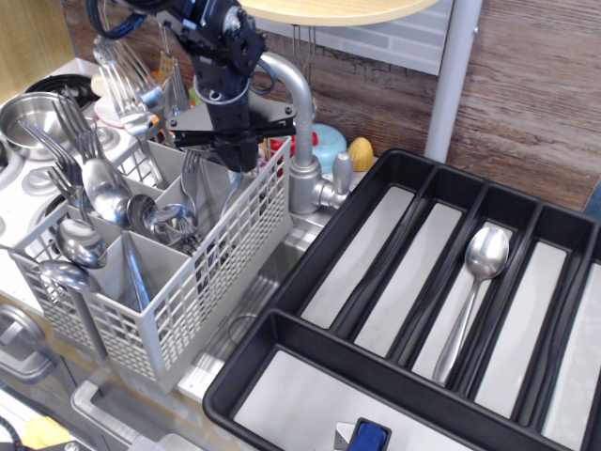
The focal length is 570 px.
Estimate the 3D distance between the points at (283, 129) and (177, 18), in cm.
16.6
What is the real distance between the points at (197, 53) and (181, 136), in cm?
10.2
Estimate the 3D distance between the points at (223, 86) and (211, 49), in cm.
2.8
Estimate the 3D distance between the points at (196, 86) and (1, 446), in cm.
25.7
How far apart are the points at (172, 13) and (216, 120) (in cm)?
13.7
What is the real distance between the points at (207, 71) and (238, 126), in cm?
6.4
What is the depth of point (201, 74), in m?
0.397
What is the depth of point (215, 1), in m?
0.318
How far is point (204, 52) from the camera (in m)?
0.379
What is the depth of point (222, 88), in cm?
40.1
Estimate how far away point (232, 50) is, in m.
0.360
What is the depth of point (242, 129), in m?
0.450
